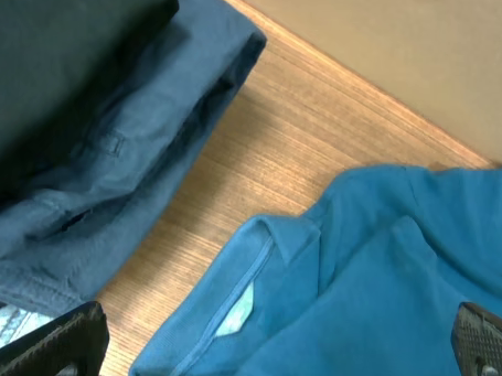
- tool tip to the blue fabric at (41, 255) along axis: 97mm
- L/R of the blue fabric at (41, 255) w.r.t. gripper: left
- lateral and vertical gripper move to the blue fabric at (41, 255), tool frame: 138mm to the left, 49mm down
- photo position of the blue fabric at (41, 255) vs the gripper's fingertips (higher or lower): higher
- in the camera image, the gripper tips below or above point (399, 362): above
